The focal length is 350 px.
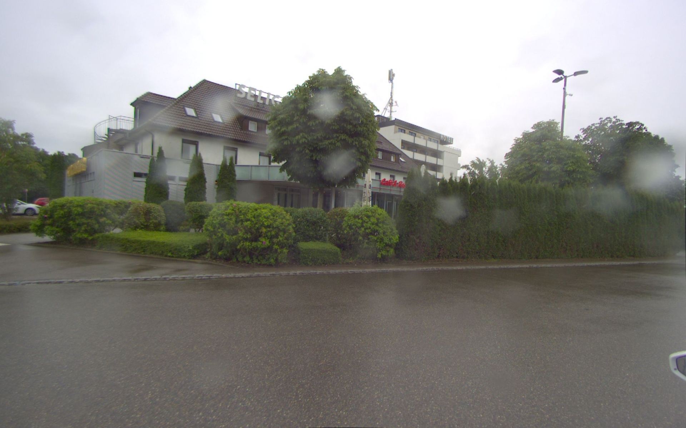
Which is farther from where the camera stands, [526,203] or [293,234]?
[526,203]

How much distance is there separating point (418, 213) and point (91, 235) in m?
10.1

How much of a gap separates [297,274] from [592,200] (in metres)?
14.0

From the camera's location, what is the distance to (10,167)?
13.5 meters

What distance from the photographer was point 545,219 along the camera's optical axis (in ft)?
46.8

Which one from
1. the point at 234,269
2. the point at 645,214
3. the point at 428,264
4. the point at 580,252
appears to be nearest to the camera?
the point at 234,269

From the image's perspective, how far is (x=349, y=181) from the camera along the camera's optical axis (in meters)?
16.2

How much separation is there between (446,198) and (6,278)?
11.5 meters

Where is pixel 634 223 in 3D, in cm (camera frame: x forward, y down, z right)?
(1667, 29, 1368)

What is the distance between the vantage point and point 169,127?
82.3 ft

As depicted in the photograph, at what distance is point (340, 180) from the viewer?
51.6 feet

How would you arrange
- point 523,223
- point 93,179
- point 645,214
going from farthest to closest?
1. point 93,179
2. point 645,214
3. point 523,223

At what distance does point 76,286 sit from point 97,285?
642 mm

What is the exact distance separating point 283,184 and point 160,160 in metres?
9.97

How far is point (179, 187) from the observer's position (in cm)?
2148

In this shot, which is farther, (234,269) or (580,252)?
(580,252)

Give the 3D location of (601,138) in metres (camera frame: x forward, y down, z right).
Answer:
(23.51, -5.02, 17.08)

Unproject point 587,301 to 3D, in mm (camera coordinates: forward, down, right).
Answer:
(14995, 3498, 10334)

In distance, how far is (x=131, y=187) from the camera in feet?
64.7

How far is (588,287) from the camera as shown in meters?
15.3

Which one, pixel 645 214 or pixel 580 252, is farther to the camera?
pixel 645 214

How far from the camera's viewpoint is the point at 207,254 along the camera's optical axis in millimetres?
9900

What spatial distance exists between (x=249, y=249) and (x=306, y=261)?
1.60 metres
